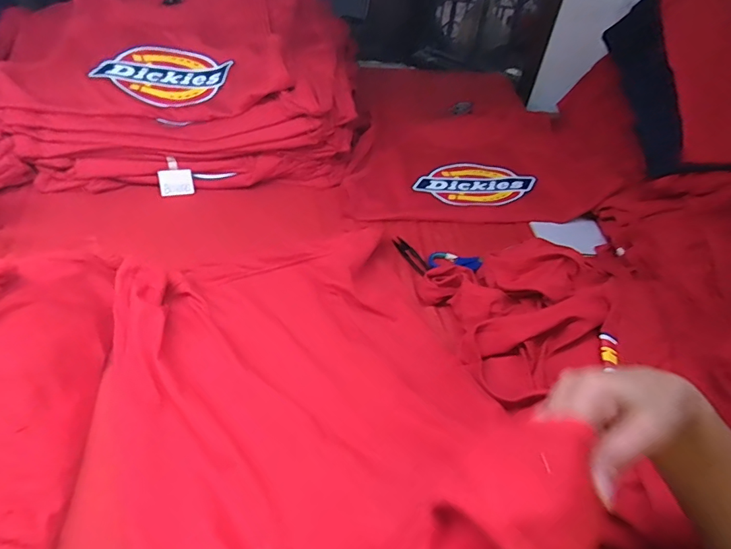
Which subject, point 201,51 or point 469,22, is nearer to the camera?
point 201,51

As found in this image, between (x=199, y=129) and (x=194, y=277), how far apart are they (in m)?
0.28

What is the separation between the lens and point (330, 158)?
0.85 meters

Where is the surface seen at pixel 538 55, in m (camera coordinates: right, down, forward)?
(0.467, -0.592, 1.275)

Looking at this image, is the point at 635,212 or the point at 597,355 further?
the point at 635,212

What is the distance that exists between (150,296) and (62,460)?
211 millimetres

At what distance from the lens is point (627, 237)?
2.460ft

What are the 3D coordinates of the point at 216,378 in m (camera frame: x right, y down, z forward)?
(-0.183, 0.128, 0.580)

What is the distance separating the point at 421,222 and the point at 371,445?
0.41m

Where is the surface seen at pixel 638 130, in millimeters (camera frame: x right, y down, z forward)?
(444, -233, 766)

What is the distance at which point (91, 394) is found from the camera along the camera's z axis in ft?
1.79

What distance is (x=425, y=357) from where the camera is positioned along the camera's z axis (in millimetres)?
599

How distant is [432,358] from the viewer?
1.963 ft

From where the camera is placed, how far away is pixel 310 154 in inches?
31.90

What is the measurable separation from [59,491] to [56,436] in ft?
0.19

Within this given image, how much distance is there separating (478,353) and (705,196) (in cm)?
42.4

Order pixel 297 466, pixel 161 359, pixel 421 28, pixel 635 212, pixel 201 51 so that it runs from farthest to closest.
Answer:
pixel 421 28 → pixel 201 51 → pixel 635 212 → pixel 161 359 → pixel 297 466

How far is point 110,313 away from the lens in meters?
0.60

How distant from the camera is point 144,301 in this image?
24.16 inches

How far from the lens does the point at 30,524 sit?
1.482 feet

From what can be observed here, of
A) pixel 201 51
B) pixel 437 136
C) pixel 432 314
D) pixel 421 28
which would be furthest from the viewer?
pixel 421 28

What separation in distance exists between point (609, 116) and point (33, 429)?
37.85 inches

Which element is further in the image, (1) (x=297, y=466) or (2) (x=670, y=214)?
(2) (x=670, y=214)
